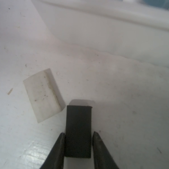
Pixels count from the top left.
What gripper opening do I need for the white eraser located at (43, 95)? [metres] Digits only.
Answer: 0.026
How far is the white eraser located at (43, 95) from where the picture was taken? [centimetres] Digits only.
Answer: 9.5
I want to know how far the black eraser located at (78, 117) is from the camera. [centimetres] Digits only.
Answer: 9.2
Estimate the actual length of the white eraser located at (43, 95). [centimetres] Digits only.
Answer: 4.4
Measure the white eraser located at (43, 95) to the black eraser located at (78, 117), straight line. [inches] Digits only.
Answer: 1.6
